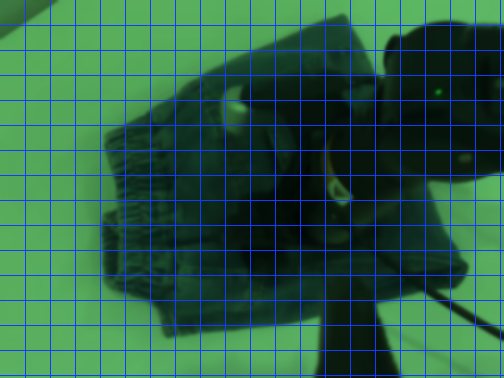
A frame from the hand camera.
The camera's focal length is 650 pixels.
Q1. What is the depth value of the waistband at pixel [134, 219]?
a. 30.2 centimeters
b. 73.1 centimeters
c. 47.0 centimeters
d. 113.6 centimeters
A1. c.

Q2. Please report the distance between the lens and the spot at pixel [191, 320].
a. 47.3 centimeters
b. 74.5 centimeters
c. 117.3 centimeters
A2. a.

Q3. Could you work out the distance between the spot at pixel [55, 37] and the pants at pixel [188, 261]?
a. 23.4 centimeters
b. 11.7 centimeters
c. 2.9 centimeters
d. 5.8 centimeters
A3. a.

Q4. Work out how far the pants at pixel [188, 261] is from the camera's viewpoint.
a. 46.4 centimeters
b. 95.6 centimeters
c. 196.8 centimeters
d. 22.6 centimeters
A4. a.

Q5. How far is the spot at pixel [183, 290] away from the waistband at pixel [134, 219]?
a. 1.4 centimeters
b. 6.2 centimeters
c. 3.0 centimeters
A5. b.

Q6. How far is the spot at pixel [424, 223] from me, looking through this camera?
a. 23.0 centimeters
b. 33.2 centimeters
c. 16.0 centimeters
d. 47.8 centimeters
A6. d.

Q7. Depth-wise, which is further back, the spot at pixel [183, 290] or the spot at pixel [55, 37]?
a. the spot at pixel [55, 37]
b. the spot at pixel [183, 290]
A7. a.

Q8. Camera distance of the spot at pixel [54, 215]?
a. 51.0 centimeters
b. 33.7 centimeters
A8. a.

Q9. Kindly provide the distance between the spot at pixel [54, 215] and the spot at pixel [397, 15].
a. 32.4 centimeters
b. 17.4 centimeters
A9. a.

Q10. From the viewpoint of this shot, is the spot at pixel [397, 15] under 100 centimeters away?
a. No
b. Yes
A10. b.

